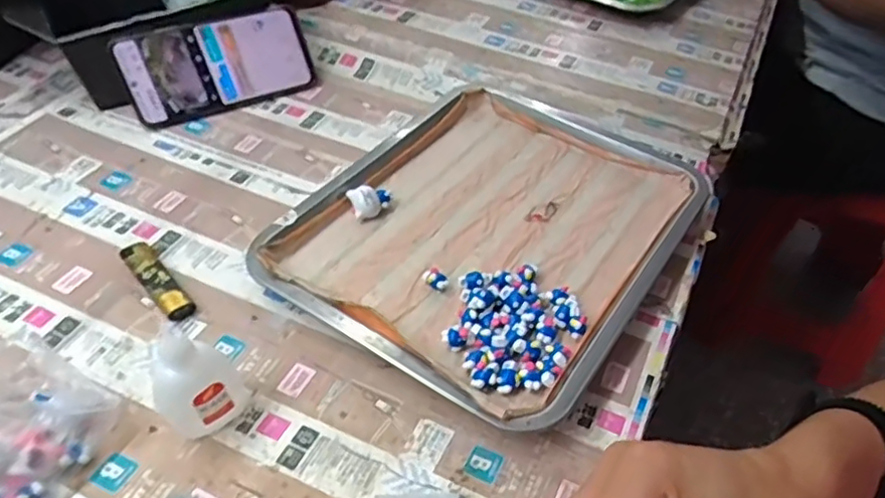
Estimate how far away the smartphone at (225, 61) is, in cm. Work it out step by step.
Edges: (125, 86), (304, 39)
Real size across the view: about 17.6 cm
Apparent size = sqrt((304 - 125)^2 + (86 - 39)^2) = 185 px
Focal length: about 630 px
Depth = focal length * real size / apparent size = 630 * 17.6 / 185 = 59.9 cm
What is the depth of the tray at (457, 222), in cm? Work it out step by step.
Edges: (277, 219), (577, 402)
Real size across the view: about 28.6 cm
Apparent size = sqrt((577 - 277)^2 + (402 - 219)^2) = 351 px
Depth = focal length * real size / apparent size = 630 * 28.6 / 351 = 51.3 cm
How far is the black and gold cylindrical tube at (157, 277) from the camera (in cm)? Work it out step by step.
Edges: (129, 245), (185, 319)
Real size across the view: about 6.8 cm
Apparent size = sqrt((185 - 129)^2 + (319 - 245)^2) = 93 px
Depth = focal length * real size / apparent size = 630 * 6.8 / 93 = 46.1 cm
